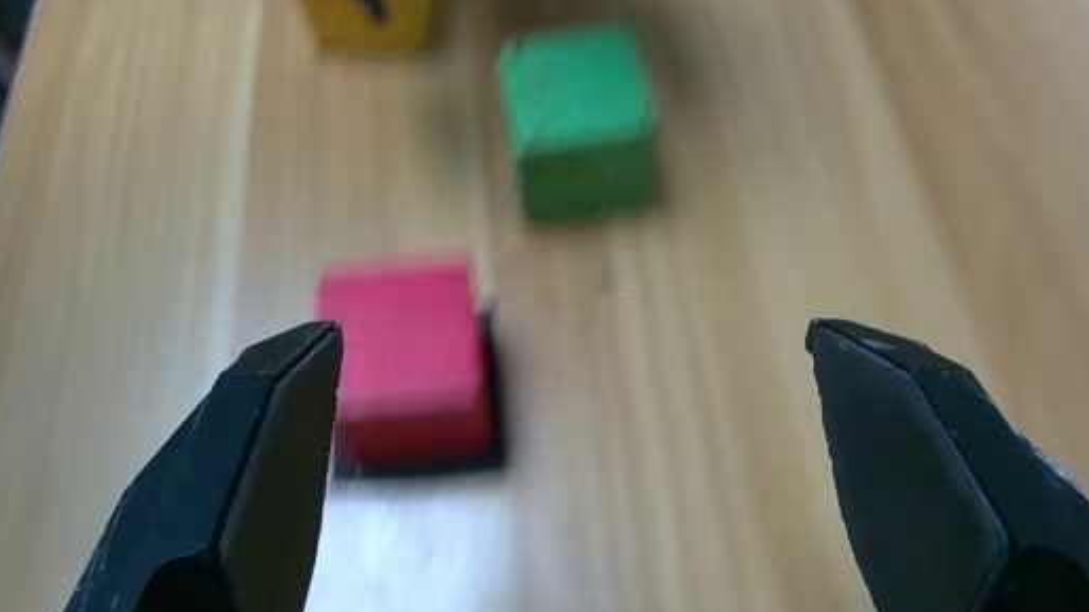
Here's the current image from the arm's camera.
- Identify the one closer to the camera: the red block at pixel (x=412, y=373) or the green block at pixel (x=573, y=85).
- the red block
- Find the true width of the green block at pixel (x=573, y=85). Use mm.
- approximately 40 mm
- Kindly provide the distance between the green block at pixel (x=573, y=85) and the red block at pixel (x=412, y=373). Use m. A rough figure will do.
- approximately 0.10 m
